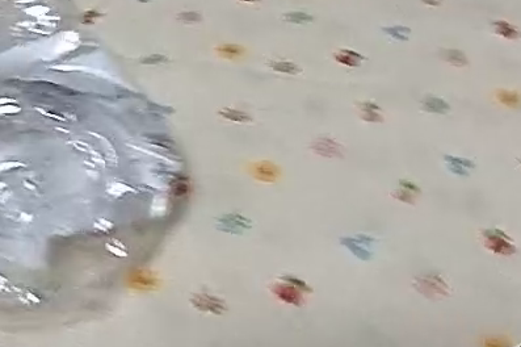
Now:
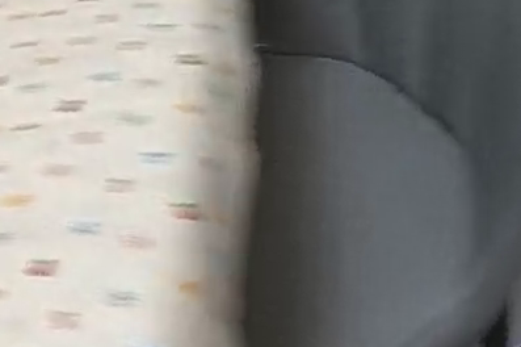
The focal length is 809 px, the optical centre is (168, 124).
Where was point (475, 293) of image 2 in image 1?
out of view
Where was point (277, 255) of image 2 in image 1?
out of view
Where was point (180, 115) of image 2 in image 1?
out of view
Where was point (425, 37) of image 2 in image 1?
out of view
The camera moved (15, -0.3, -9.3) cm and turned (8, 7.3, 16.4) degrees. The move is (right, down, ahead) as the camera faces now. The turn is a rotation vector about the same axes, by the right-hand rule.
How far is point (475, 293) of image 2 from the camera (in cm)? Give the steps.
Match in image 1: out of view, so can't triangulate
Estimated depth ≈ 56.6 cm
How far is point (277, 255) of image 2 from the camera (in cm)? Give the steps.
Match in image 1: out of view, so can't triangulate
Estimated depth ≈ 63.7 cm
